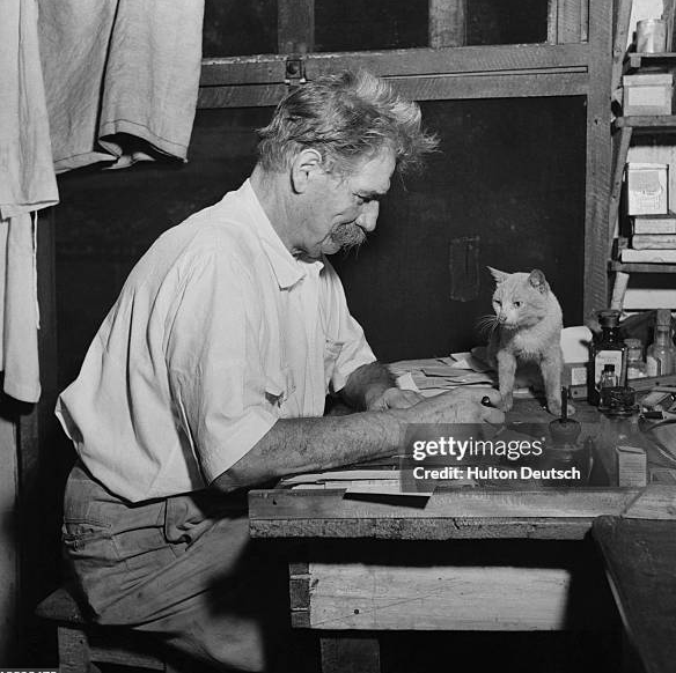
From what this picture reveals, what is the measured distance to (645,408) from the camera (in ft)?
7.58

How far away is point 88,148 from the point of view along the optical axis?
10.3 feet

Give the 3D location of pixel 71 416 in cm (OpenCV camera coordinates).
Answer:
(-60, 18, 205)

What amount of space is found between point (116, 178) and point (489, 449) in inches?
82.7

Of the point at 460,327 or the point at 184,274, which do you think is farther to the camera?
the point at 460,327

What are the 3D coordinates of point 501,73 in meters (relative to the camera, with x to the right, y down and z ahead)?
(0.56, -0.90, 3.12)

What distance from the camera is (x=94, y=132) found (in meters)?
3.12

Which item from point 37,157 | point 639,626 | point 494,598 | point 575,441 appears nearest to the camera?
point 639,626

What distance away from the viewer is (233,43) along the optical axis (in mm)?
3261

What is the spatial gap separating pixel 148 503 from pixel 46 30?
194 centimetres

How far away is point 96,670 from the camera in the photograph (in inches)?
81.6

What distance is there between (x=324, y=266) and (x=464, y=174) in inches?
31.0

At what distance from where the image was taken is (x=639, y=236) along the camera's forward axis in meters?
3.07

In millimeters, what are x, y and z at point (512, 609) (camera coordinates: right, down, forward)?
(273, 430, 1436)

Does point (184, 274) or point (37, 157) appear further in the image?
point (37, 157)

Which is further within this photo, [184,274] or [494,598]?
[184,274]

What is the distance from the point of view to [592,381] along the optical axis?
2503mm

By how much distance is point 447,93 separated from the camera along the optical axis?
3153mm

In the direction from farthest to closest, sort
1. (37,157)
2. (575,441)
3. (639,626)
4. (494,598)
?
(37,157) → (575,441) → (494,598) → (639,626)

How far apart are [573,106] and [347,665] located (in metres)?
2.22

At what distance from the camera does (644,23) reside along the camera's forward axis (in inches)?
128

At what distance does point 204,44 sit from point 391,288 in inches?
43.4

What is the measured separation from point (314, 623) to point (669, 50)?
2.59m
